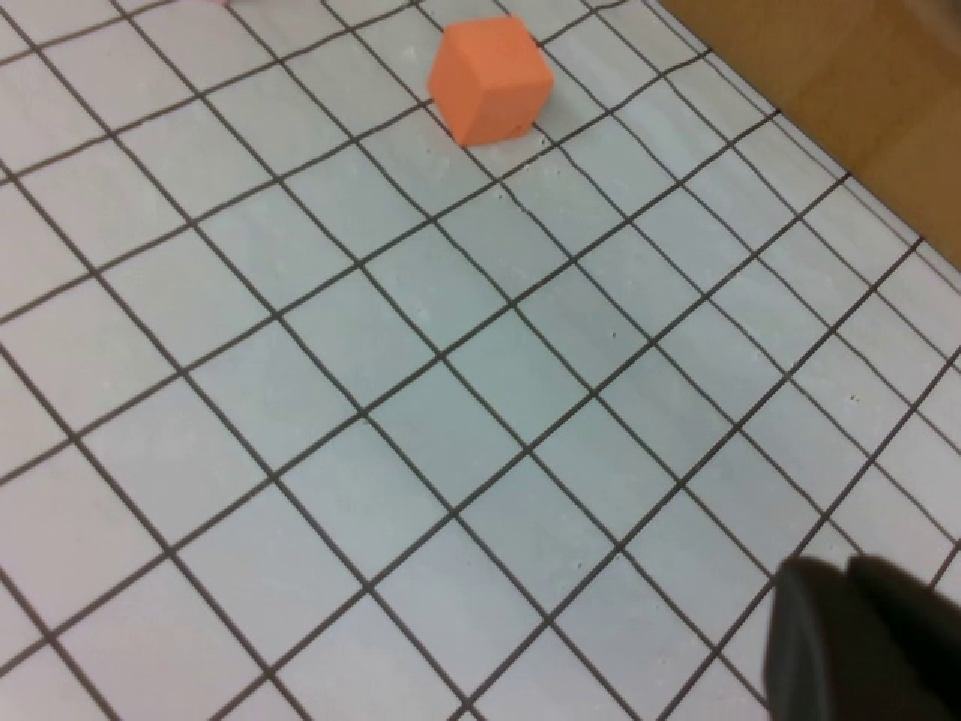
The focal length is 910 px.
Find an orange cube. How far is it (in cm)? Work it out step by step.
Location: (490, 78)
Edges: (430, 91), (548, 68)
Span in pixels = √((548 − 430)² + (91 − 68)²) = 120 px
True span ≈ 5.3 cm
Depth = focal length × true span ÷ span in pixels = 910 × 5.3 ÷ 120 = 40.2 cm
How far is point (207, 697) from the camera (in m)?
0.27
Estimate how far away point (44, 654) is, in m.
0.26
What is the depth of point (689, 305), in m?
0.40
